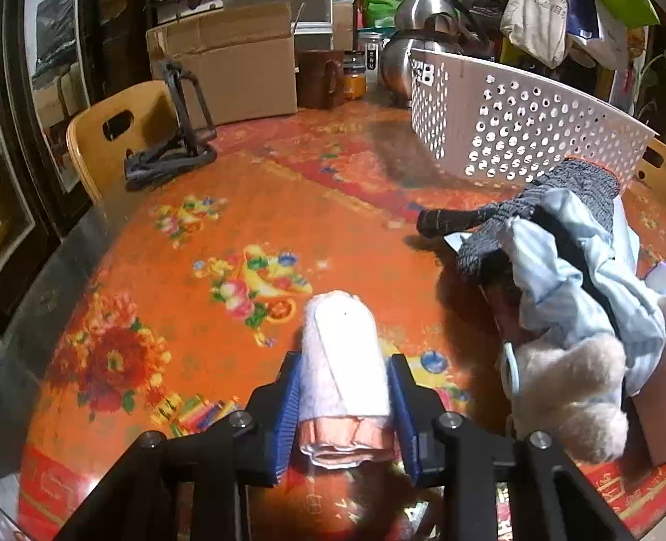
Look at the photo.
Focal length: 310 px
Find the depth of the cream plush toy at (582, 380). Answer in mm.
The distance from the camera to the cream plush toy at (582, 380) comes out to 66mm.

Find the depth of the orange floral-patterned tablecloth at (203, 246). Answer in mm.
The distance from the camera to the orange floral-patterned tablecloth at (203, 246) comes out to 216mm.

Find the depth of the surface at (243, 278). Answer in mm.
The distance from the camera to the surface at (243, 278) comes out to 191mm.

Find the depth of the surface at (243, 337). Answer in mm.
The distance from the camera to the surface at (243, 337) comes out to 158mm.

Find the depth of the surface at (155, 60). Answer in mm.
The distance from the camera to the surface at (155, 60) comes out to 756mm.

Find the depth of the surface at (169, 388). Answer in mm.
The distance from the camera to the surface at (169, 388) comes out to 134mm.

